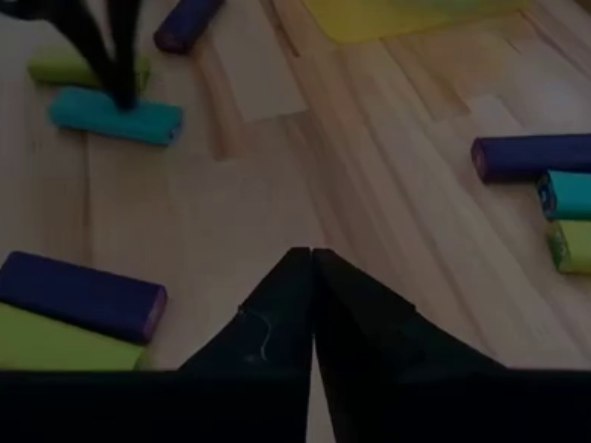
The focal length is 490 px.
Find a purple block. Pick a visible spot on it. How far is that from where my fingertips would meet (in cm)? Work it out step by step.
Where the fingertips would meet: at (312, 271), depth ≈ 10.9 cm
Purple block: at (181, 27), depth ≈ 33.5 cm
Ahead = object depth - fingertip depth = 33.5 - 10.9 = 22.6 cm
Right of the fingertips ≈ -6.8 cm
Down from the fingertips ≈ -12.8 cm
Total distance = √(ahead² + right² + down²) = √(22.6² + (-6.8)² + (-12.8)²) = 26.8 cm
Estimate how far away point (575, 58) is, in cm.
33.1
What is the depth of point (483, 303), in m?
0.223
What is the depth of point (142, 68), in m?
0.313
